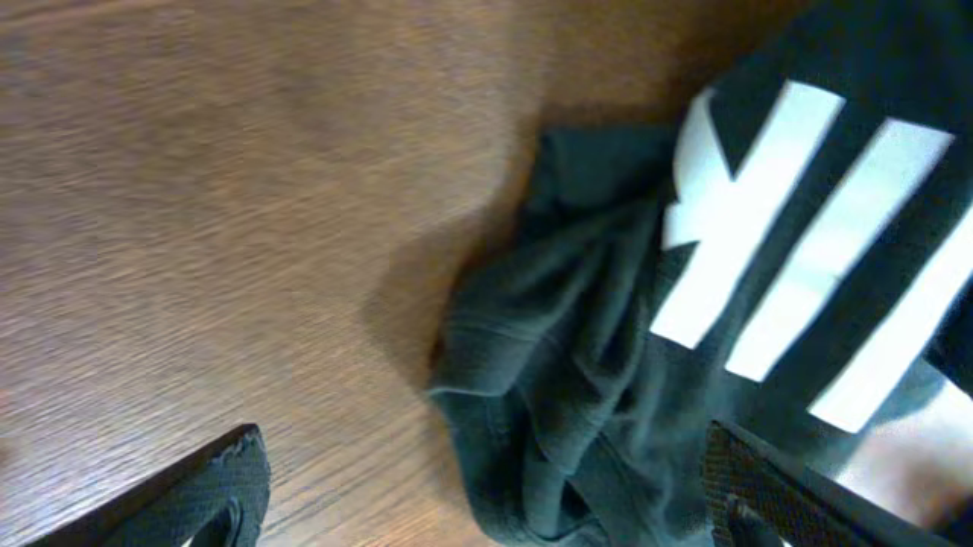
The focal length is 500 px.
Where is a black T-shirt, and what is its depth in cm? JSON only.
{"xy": [727, 283], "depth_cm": 14.5}
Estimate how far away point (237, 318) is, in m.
0.14
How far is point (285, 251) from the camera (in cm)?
14.3
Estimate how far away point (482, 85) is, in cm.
15.2
